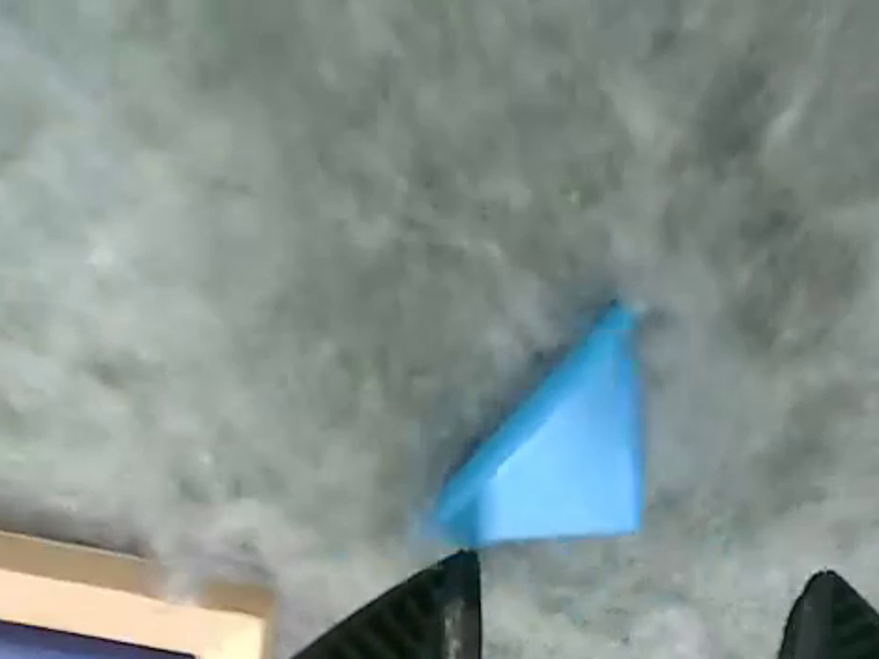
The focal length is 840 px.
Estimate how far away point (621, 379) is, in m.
0.12
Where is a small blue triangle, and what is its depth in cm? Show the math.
Location: (558, 472)
Edges: (520, 407), (640, 519)
Apparent size = √((640 − 520)² + (519 − 407)²) = 164 px
Real size ≈ 2.4 cm
Distance from the camera = focal length × real size ÷ apparent size = 840 × 2.4 ÷ 164 = 12.3 cm
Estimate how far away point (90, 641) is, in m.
0.14
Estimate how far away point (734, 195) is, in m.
0.11
